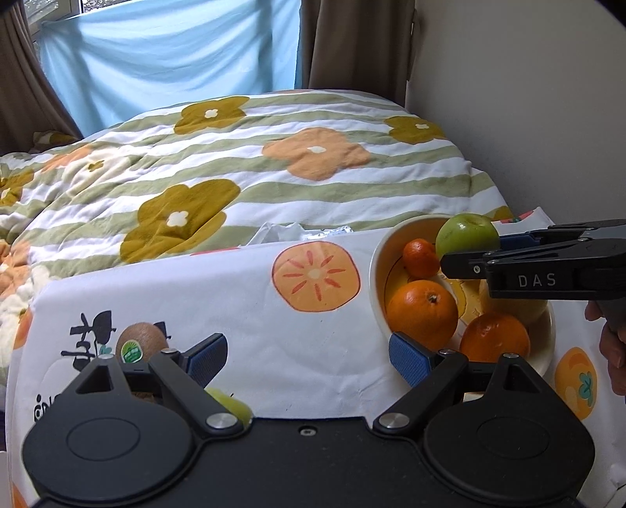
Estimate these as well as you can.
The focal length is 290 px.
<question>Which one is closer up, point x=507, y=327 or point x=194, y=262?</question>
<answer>point x=507, y=327</answer>
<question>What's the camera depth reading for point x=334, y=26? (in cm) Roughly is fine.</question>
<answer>92 centimetres</answer>
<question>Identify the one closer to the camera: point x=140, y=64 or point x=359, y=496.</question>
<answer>point x=359, y=496</answer>
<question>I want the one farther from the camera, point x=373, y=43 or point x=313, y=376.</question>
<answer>point x=373, y=43</answer>
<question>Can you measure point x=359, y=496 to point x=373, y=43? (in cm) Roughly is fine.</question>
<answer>149 centimetres</answer>
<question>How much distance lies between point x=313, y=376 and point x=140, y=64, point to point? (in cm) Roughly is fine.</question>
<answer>150 centimetres</answer>
